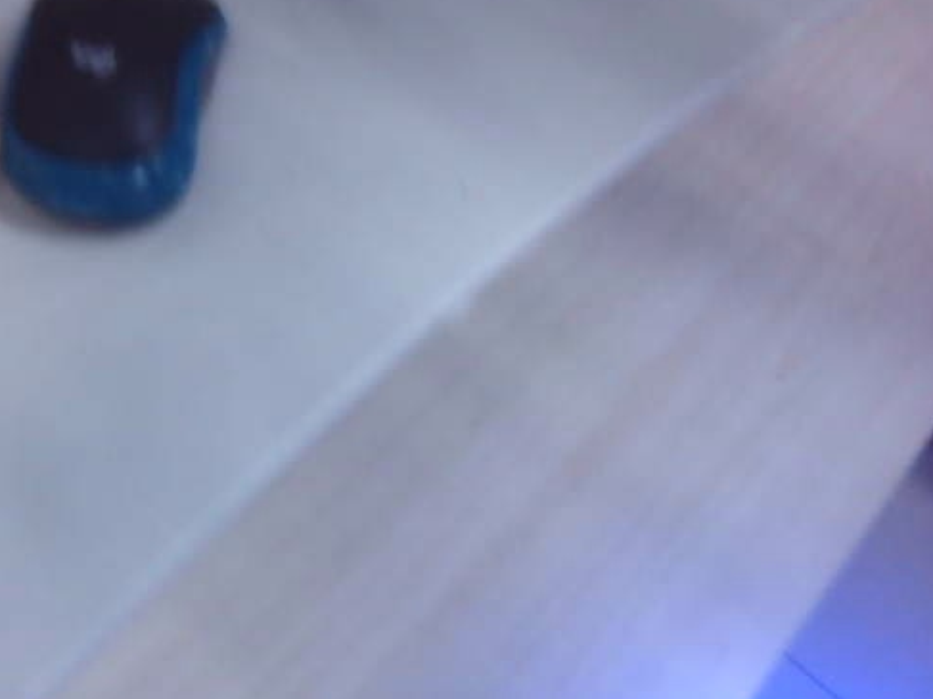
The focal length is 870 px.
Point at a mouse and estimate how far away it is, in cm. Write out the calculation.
Location: (112, 71)
Opposite edges: (8, 76), (200, 121)
Apparent size = √((200 - 8)² + (121 - 76)²) = 197 px
Physical size ≈ 5.2 cm
Depth = focal length · physical size / apparent size = 870 · 5.2 / 197 = 23.0 cm
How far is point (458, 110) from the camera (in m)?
0.29
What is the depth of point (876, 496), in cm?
31.9
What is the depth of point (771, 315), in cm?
34.6
